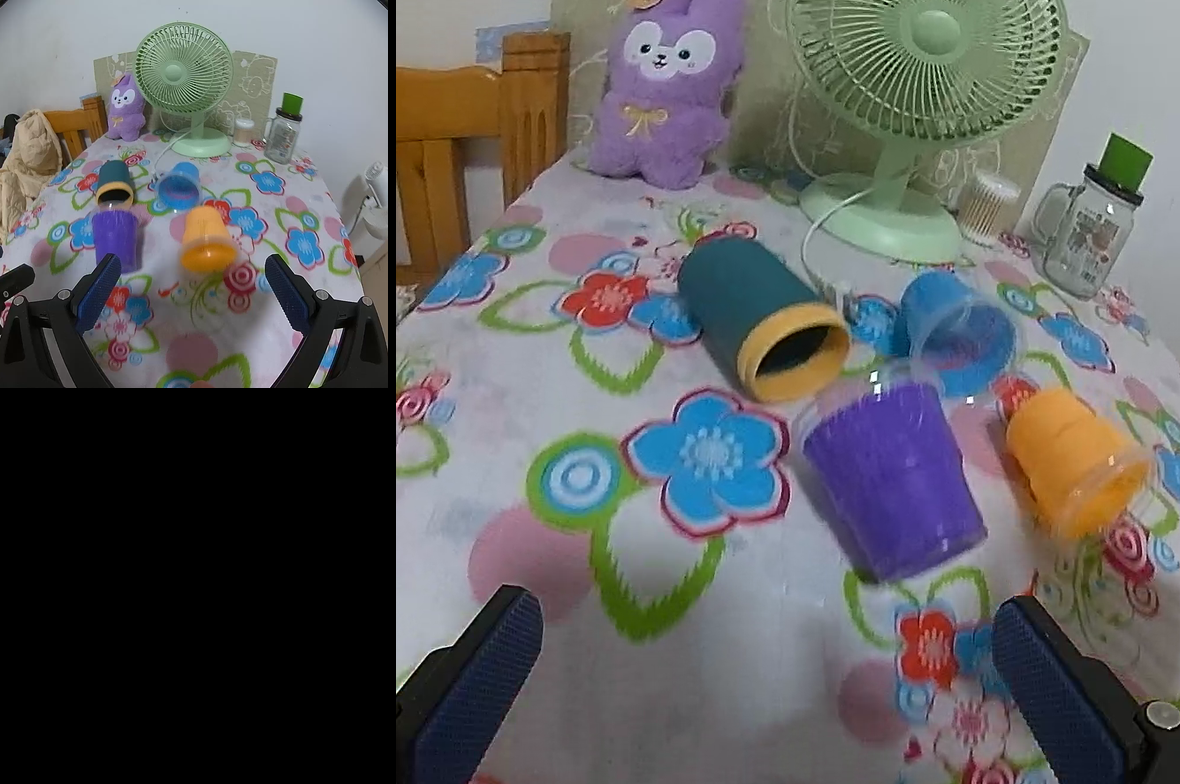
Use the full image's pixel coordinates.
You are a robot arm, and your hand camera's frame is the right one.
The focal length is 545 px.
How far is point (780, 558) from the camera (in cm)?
24.1
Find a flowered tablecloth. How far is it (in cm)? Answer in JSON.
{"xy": [597, 561], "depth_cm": 22.3}
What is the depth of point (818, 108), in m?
0.53
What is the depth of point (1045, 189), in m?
0.57
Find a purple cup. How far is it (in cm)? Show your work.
Position in the image: (890, 482)
Edges: (859, 397), (928, 569)
Size in the image = sqrt((928 - 859)^2 + (569 - 397)^2) = 185 px
Physical size: about 7.4 cm
Distance from the camera = focal length * physical size / size in the image = 545 * 7.4 / 185 = 21.8 cm
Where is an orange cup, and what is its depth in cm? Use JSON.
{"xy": [1076, 459], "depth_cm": 24.8}
